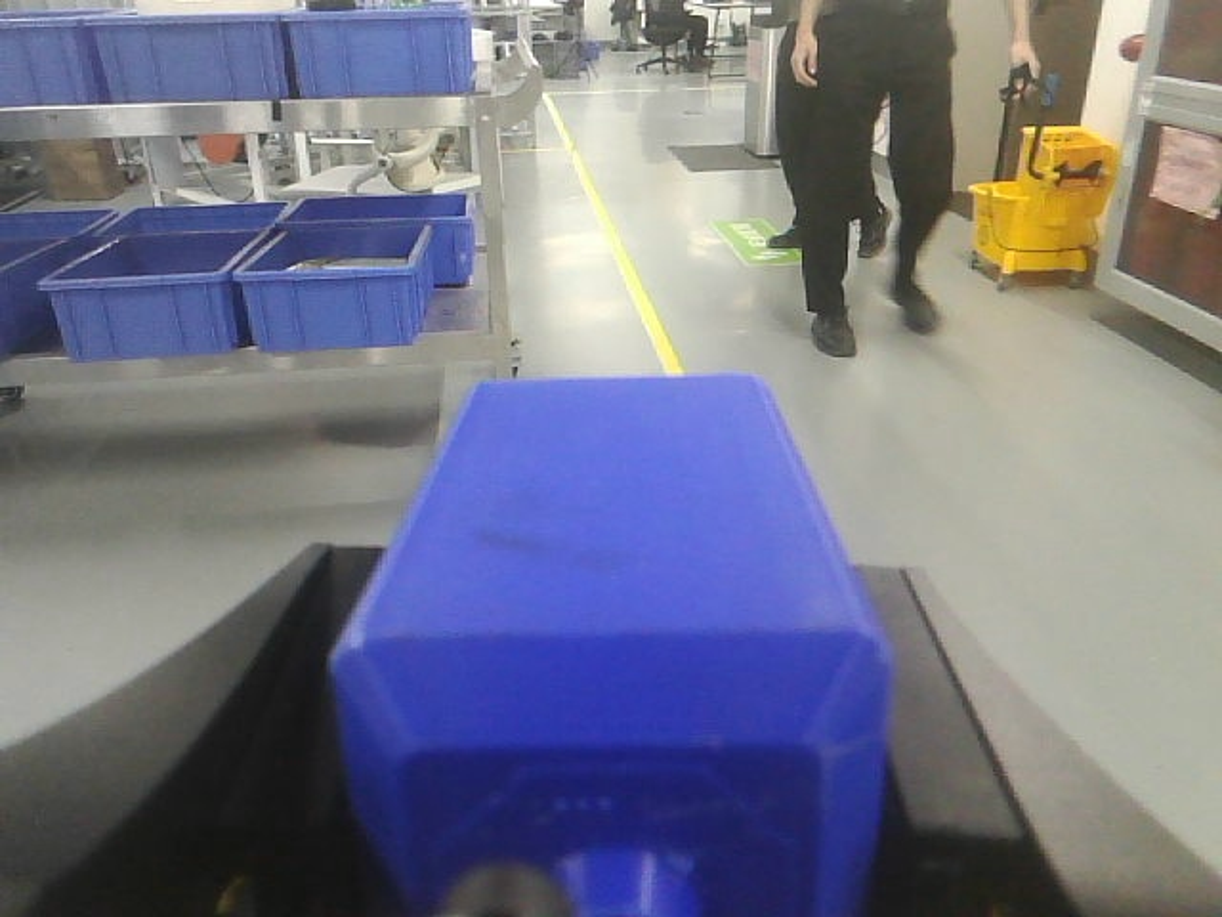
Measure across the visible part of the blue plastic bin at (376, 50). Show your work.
Real span ≈ 32.8 cm
Edge pixels: (290, 54), (469, 47)
Apparent span = √((469 − 290)² + (54 − 47)²) = 179 px
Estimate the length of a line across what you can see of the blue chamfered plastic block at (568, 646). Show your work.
Real span ≈ 4.2 cm
Edge pixels: (337, 646), (886, 646)
Apparent span = 886 − 337 = 549 px
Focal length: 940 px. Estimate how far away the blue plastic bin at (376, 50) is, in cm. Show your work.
Depth = focal length × real span ÷ apparent span = 940 × 32.8 ÷ 179 = 172.2 cm
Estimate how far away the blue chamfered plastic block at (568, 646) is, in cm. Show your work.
Depth = focal length × real span ÷ apparent span = 940 × 4.2 ÷ 549 = 7.2 cm
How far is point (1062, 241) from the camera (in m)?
3.167
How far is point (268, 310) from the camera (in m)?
1.796
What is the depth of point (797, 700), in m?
0.067
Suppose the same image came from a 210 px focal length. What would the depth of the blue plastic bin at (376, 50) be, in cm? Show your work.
Depth = focal length × real span ÷ apparent span = 210 × 32.8 ÷ 179 = 38.5 cm
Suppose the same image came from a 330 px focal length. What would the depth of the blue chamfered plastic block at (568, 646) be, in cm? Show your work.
Depth = focal length × real span ÷ apparent span = 330 × 4.2 ÷ 549 = 2.5 cm
